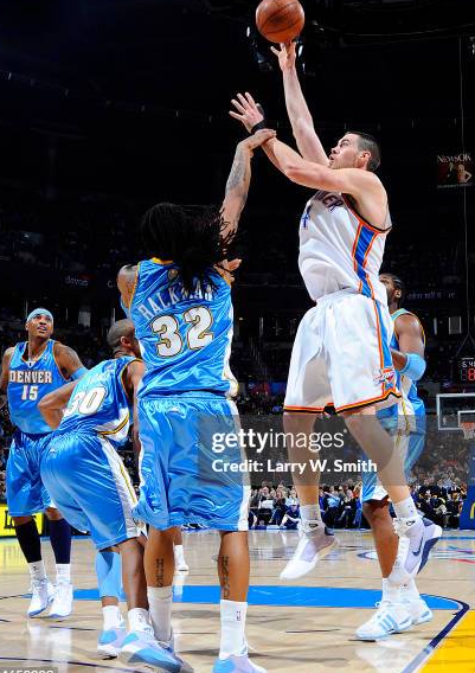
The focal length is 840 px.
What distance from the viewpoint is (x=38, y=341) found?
21.5 feet

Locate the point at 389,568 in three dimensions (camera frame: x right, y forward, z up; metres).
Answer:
(0.82, 4.56, -1.26)

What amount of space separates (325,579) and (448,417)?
38.4 feet

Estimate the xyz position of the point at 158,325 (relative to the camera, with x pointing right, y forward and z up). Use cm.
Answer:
(-34, 359, 5)

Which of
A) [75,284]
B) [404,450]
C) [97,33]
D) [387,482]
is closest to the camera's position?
[387,482]

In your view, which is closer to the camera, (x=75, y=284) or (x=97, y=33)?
(x=97, y=33)

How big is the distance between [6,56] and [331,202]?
2084cm

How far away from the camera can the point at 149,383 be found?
3559 mm

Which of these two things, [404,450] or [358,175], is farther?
[404,450]

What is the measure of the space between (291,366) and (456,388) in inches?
546

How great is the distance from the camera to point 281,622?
202 inches

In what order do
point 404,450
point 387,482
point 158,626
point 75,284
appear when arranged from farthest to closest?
1. point 75,284
2. point 404,450
3. point 387,482
4. point 158,626

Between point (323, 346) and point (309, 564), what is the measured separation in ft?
3.61

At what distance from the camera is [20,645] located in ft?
14.3

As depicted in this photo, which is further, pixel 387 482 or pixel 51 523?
pixel 51 523

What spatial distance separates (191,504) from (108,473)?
1181mm

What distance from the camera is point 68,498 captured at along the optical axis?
4.58 m

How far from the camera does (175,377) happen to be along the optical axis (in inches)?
137

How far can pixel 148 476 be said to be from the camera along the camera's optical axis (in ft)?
11.1

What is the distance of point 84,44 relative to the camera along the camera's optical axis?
21.9 metres

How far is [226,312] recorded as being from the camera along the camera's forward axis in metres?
3.64

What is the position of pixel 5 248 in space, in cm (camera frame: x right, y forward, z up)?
(-673, 2426, 256)

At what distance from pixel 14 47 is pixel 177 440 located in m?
21.3
